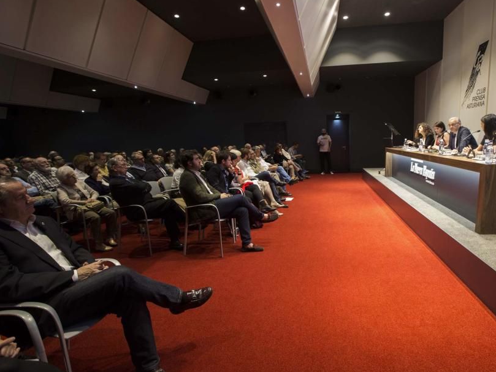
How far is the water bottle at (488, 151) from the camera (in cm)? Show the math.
Edge pixels: (489, 139), (487, 163)
Actual size: about 22.1 cm
Size in the image = sqrt((489 - 487)^2 + (163 - 139)^2) = 24 px
Focal length: about 290 px
Depth = focal length * actual size / size in the image = 290 * 22.1 / 24 = 267.0 cm
